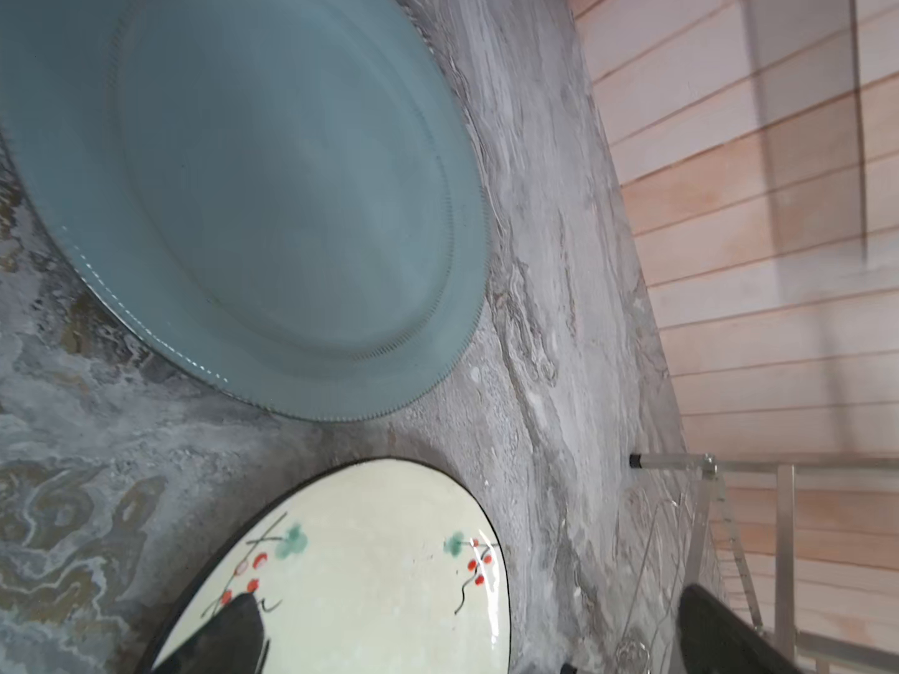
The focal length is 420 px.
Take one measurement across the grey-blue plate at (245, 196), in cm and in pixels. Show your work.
Real size ≈ 21.9 cm
Opposite edges: (33, 205), (488, 205)
Apparent size = 488 - 33 = 455 px
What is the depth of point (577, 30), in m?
0.470
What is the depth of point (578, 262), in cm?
41.8
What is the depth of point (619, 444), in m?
0.452
